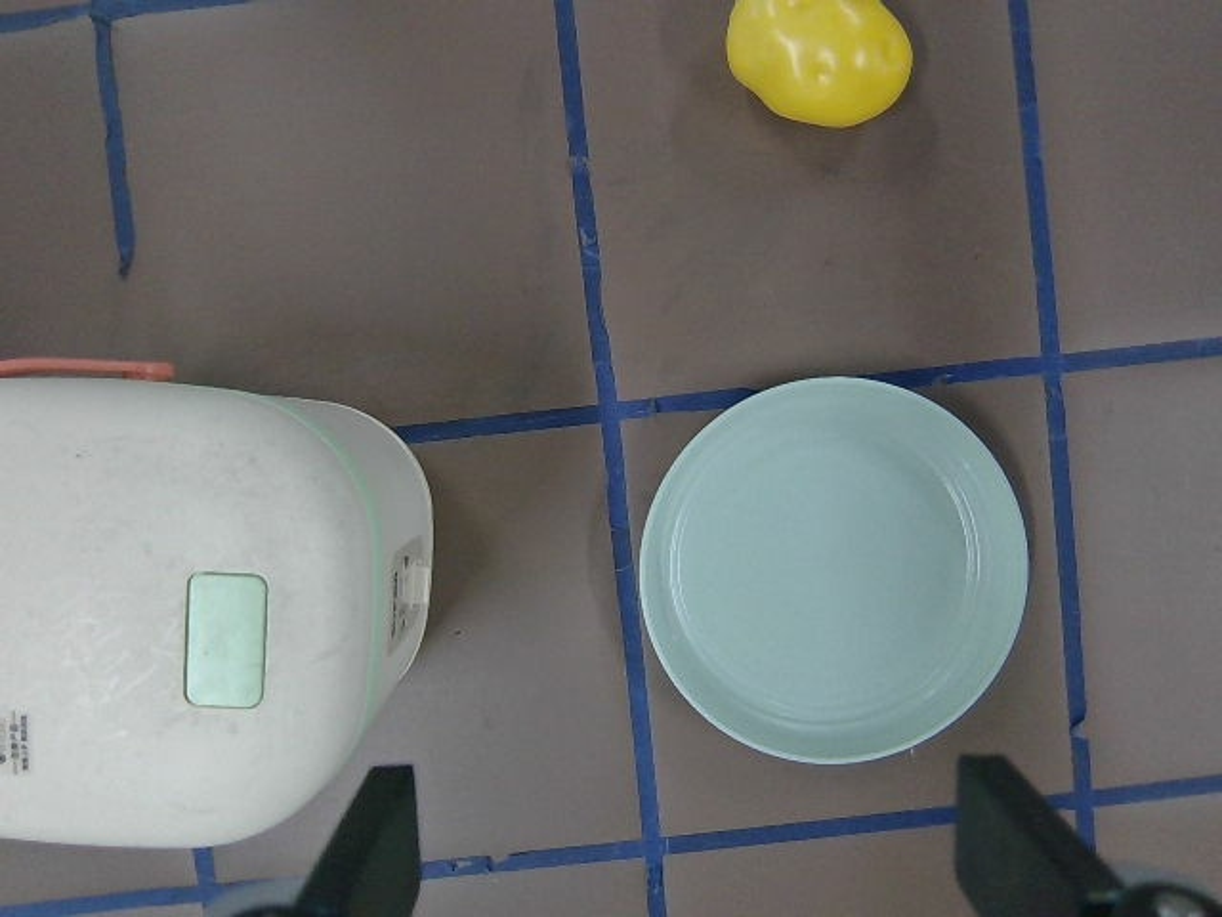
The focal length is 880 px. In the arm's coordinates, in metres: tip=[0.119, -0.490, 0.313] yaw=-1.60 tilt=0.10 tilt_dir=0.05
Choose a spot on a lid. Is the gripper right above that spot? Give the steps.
Lid: pixel (833, 549)
Where the gripper would land: (646, 575)
Gap right in the image ≈ 0.101 m
Gap up in the image ≈ 0.010 m
Image right, in the arm's axes = (cos(yaw), sin(yaw)) = (cos(-1.60), sin(-1.60)) = (-0.029, -1.000)
Image up, in the arm's axes = (-sin(yaw), cos(yaw)) = (1.000, -0.029)
Move = gap right × image right + gap up × image up = 0.101 × (-0.029, -1.000) + 0.010 × (1.000, -0.029) = (0.007, -0.101) m
Goal = tip + move = (0.119, -0.490) + (0.007, -0.101) = (0.126, -0.591) m
Distance to move = √(0.007² + (-0.101)²) = 0.101 m
Lined up (within 0.02 m)? 0.101 ≥ 0.02, so no
